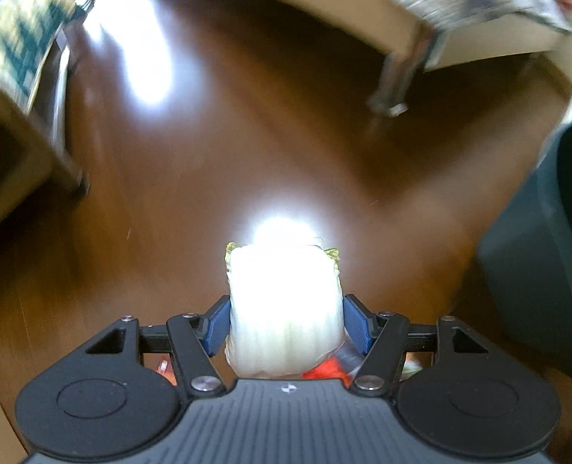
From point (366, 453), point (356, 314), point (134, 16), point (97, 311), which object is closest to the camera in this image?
point (366, 453)

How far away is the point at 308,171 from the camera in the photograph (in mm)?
411

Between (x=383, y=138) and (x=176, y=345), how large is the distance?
47.1 cm

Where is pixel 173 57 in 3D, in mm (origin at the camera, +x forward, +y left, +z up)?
(522, 263, 405)

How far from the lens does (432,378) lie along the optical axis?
56 mm

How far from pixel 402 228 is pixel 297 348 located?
0.320 meters

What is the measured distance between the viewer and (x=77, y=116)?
437 mm

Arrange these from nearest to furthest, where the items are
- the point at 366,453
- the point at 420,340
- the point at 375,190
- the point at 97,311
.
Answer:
the point at 366,453, the point at 420,340, the point at 97,311, the point at 375,190

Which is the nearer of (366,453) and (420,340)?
(366,453)

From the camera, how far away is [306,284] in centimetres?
12.6

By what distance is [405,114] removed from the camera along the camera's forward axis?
481 millimetres

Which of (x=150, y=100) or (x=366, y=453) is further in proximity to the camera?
(x=150, y=100)

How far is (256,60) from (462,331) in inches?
24.23

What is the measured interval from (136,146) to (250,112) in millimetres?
204

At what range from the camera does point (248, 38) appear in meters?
0.568

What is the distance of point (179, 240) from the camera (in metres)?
0.360

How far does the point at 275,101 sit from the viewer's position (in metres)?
0.466

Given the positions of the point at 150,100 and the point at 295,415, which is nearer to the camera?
the point at 295,415

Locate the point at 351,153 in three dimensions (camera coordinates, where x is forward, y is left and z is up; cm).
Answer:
(43.2, -10.5, 12.6)

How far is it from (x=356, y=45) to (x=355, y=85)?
0.195 meters

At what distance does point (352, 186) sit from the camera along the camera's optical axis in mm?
408

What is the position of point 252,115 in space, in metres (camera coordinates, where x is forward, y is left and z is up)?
(0.447, 0.058, 0.199)

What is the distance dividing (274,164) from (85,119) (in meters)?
0.415
